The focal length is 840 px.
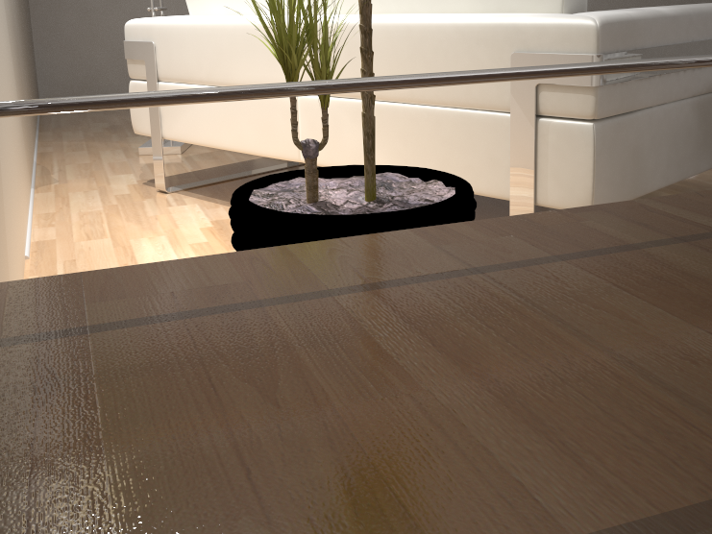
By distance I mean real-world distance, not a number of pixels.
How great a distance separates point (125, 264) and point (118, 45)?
159 inches

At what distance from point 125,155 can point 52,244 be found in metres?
1.33

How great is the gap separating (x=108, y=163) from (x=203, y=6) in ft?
3.12

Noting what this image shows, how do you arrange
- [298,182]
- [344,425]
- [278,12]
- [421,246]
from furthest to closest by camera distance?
[298,182]
[278,12]
[421,246]
[344,425]

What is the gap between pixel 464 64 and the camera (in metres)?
1.79

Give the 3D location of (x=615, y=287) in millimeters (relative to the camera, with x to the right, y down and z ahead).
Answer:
(156, 12, 510)

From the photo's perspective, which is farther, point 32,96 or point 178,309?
point 32,96

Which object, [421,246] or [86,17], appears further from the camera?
[86,17]

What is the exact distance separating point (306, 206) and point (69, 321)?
758mm

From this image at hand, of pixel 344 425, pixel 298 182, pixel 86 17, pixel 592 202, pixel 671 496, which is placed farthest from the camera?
pixel 86 17

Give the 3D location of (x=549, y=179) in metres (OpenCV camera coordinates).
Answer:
(0.40, -0.18, 1.72)

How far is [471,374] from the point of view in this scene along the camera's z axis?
40 cm

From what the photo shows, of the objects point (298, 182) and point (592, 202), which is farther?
point (592, 202)

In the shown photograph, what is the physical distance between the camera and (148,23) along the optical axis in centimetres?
265

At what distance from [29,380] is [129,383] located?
50 millimetres

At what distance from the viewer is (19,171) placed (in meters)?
2.28

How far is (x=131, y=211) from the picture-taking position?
2.58m

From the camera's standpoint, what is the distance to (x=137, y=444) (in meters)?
0.35

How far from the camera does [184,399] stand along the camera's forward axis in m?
0.39

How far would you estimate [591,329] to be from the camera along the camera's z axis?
0.45 m

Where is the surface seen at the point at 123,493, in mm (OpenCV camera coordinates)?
(-86, 82, 321)

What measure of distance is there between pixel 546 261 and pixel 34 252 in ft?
6.24

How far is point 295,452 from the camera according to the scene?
34cm
